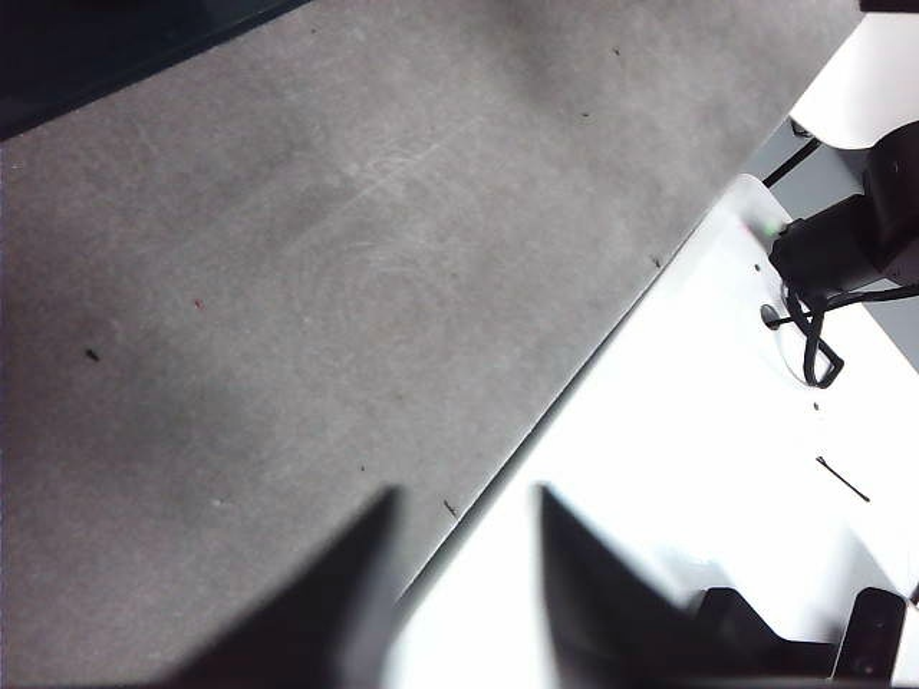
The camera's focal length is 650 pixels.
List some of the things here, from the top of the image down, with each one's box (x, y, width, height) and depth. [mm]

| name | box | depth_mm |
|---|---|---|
| black plastic part | [0, 0, 307, 141] | 264 |
| black plastic part | [770, 195, 110, 108] | 437 |
| black plastic part | [696, 589, 141, 89] | 344 |
| black plastic part | [833, 589, 75, 93] | 303 |

